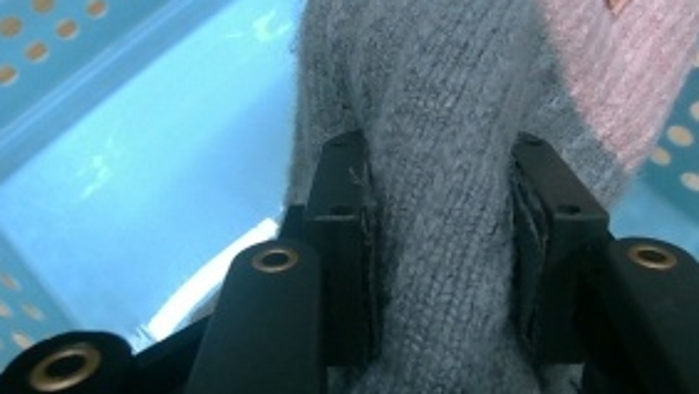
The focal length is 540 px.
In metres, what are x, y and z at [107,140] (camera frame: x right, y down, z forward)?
(-0.103, -0.025, 0.239)

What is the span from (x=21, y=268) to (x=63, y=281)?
1.5 centimetres

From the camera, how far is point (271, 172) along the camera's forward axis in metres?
0.228

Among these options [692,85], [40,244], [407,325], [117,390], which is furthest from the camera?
[40,244]

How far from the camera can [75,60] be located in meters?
0.245

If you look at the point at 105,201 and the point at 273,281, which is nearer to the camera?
the point at 273,281

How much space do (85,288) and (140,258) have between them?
2.3 centimetres

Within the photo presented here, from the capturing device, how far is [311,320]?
0.063 metres

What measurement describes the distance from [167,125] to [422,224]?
181mm

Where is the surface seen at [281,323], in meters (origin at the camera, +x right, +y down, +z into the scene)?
(-0.008, 0.015, 0.063)

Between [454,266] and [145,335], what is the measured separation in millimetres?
161

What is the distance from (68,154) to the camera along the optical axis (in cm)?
23.8

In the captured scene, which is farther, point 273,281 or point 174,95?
point 174,95

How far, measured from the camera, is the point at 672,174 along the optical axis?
191 millimetres

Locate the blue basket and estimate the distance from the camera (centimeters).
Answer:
(18, 75), 23.2 centimeters

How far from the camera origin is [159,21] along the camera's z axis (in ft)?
0.840

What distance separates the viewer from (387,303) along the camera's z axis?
8.5 cm

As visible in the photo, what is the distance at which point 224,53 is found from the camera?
0.820ft
